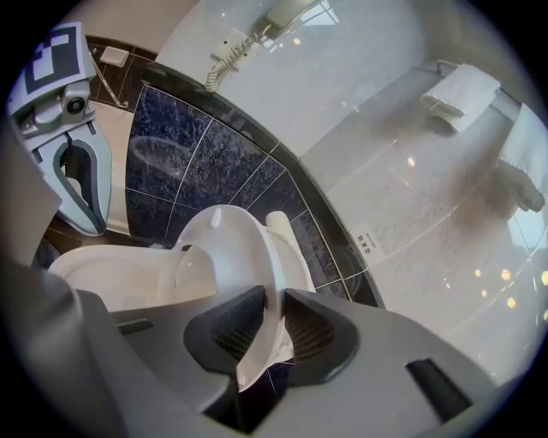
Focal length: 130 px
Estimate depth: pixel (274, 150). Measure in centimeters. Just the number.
43.9

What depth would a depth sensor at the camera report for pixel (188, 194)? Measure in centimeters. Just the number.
48.9

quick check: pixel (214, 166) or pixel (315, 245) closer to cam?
pixel (315, 245)

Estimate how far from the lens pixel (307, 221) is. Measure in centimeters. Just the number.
40.2

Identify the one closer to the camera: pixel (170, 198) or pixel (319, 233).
pixel (319, 233)

